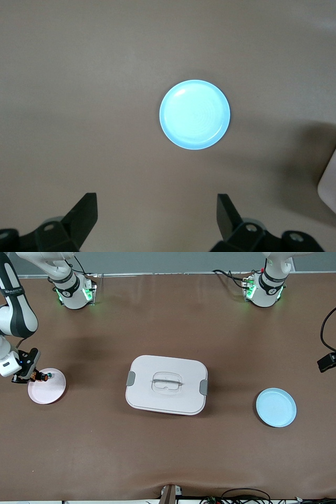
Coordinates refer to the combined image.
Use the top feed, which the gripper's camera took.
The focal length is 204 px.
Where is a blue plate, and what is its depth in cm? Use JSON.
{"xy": [194, 114], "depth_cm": 54.8}
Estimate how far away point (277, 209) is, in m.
0.562
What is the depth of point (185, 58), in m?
0.537
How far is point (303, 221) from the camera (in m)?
0.558
